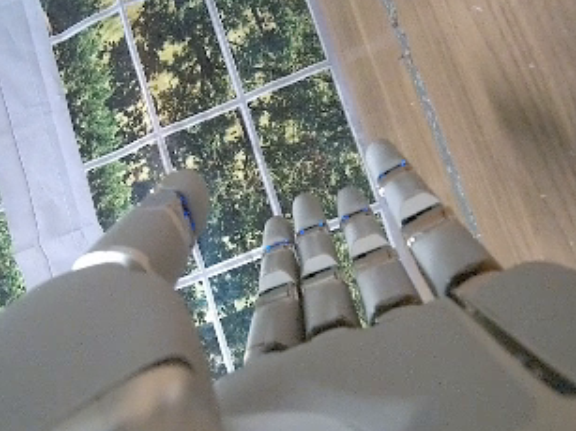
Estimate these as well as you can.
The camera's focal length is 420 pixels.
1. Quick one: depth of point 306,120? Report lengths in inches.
~23.5 in
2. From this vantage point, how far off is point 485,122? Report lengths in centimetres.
~22.9 cm
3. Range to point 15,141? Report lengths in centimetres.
~66.9 cm
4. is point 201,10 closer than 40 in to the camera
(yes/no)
yes
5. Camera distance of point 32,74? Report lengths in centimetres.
~67.3 cm
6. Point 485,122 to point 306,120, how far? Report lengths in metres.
~0.384 m
